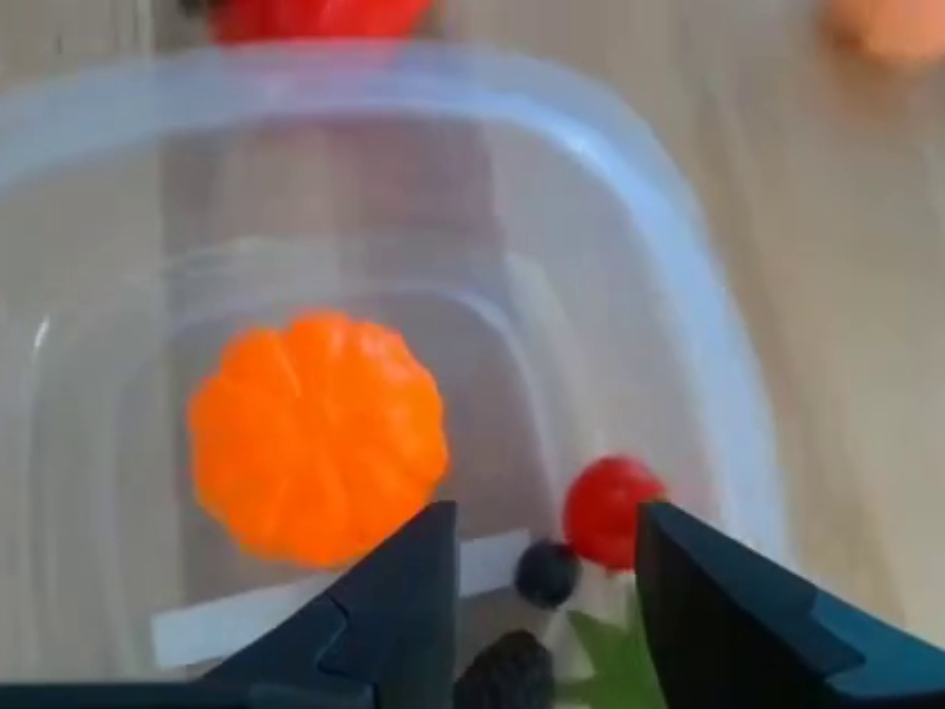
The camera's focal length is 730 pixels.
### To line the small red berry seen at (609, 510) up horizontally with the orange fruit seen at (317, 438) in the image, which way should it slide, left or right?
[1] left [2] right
[1] left

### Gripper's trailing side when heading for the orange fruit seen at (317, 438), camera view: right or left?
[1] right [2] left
[1] right

